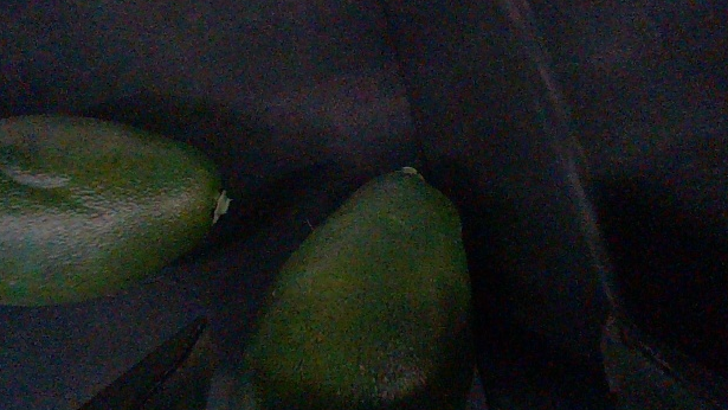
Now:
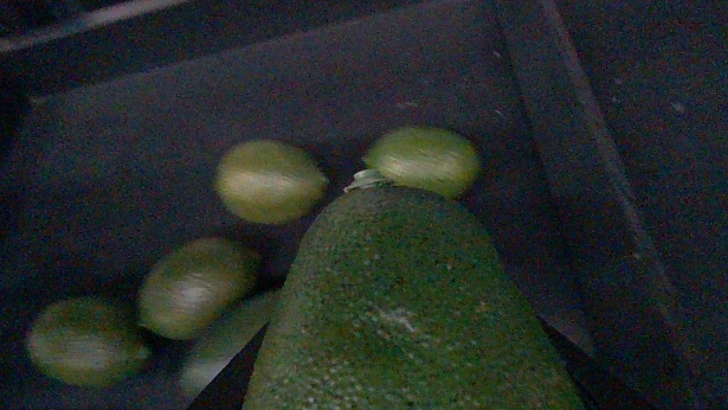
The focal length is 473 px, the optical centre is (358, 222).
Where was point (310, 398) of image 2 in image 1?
moved
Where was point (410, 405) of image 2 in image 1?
moved
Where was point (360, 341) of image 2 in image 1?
moved
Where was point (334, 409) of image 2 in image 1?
moved
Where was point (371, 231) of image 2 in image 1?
moved
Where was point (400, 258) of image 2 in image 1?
moved
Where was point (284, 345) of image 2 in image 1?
on the gripper
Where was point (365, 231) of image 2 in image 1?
moved
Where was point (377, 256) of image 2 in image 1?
moved
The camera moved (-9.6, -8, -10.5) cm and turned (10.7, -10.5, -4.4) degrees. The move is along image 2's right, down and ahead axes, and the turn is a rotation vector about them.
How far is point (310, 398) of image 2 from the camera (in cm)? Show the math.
Match in image 1: it moved, so can't triangulate
Estimated depth ≈ 6.1 cm
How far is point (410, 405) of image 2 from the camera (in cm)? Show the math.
Match in image 1: it moved, so can't triangulate
Estimated depth ≈ 6.0 cm
